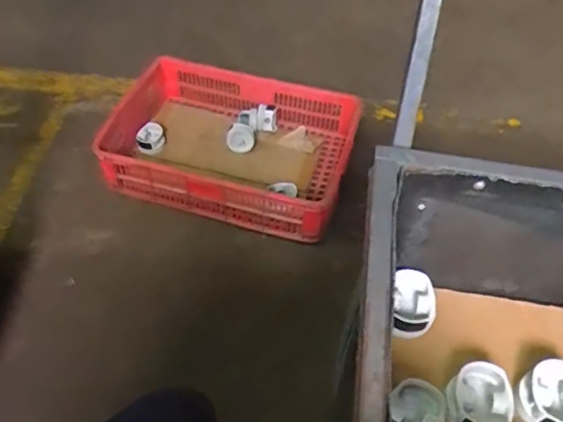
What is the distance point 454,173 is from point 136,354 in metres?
0.99

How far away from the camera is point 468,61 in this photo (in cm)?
154.1

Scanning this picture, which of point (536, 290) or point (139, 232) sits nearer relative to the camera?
point (536, 290)

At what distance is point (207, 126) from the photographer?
1553mm

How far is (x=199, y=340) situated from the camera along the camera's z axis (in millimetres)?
1343

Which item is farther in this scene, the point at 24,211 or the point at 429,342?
the point at 24,211

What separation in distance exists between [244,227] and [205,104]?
0.49 metres

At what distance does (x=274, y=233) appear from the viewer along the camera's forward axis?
1312 millimetres

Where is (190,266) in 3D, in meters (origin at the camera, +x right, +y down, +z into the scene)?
(-0.237, 0.145, 1.367)

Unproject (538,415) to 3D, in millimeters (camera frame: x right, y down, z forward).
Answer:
(297, 237, 624)

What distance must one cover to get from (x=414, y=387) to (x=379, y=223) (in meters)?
0.23

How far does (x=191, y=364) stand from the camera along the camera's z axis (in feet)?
4.37

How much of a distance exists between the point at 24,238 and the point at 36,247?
3.4 cm

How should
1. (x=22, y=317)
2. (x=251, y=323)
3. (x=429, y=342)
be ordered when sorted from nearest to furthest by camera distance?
1. (x=429, y=342)
2. (x=22, y=317)
3. (x=251, y=323)

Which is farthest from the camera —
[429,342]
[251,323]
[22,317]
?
[251,323]

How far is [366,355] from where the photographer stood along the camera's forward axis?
0.45 m

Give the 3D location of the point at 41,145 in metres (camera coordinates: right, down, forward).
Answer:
(-0.663, -0.182, 1.438)

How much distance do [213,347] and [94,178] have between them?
53.6 centimetres

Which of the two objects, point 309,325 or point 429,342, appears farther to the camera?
point 309,325

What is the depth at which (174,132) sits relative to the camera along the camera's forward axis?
1.53 metres

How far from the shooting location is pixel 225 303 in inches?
53.66

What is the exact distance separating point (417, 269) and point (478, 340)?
121 mm

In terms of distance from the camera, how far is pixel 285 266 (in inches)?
53.07
